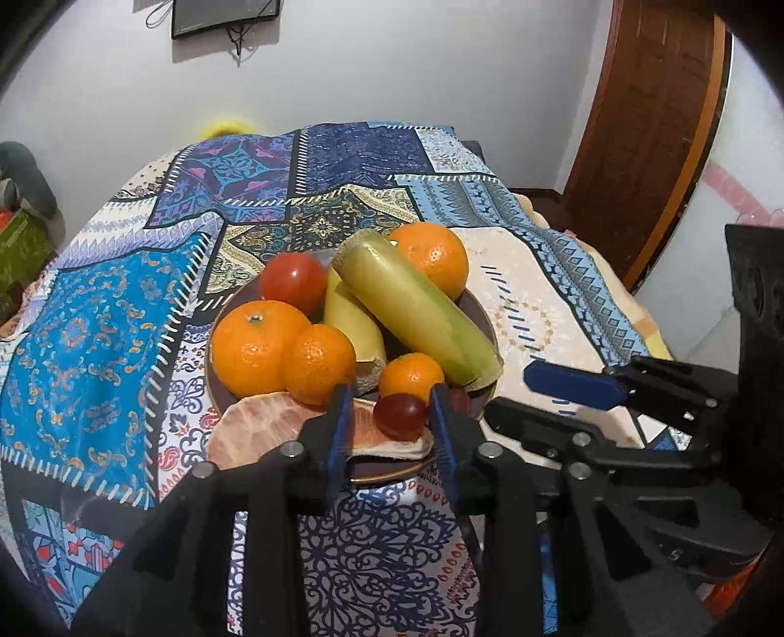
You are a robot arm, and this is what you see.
how wide would u say the long green fruit at (401, 297) is
A) 3.5 cm
B) 1.1 cm
C) 1.9 cm
D) 0.6 cm
Answer: A)
I need the length of the long green fruit at (401, 297).
A) 11.3 cm
B) 5.1 cm
Answer: A)
Which would the camera see as farther away: the brown plate at (366, 472) or the long green fruit at (401, 297)?
A) the long green fruit
B) the brown plate
Answer: A)
